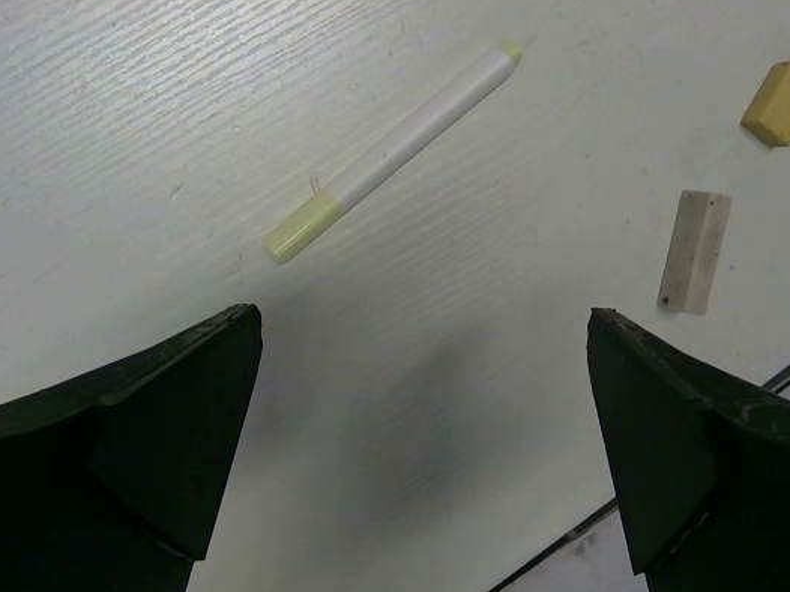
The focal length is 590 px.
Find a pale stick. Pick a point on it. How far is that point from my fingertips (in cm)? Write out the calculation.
Where the fingertips would meet: at (421, 320), depth ~ 14.9 cm
Pale stick: at (394, 154), depth ~ 22.8 cm
Forward = object depth - fingertip depth = 22.8 - 14.9 = 7.9 cm
Right of the fingertips ~ -1.3 cm
Down from the fingertips ~ -5.5 cm
Total distance = sqrt(forward**2 + right**2 + down**2) = sqrt(7.9**2 + (-1.3)**2 + (-5.5)**2) = 9.7 cm
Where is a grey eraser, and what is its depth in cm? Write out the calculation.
Pixel: (694, 251)
Opposite edges: (680, 312), (708, 190)
Size in pixels = sqrt((708 - 680)**2 + (312 - 190)**2) = 125 px
Actual size ~ 5.4 cm
Distance = focal length * actual size / size in pixels = 590 * 5.4 / 125 = 25.5 cm
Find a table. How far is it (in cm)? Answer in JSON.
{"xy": [424, 323], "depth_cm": 24.5}
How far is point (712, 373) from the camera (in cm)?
9.9
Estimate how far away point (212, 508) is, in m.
0.120
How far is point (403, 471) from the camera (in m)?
0.254
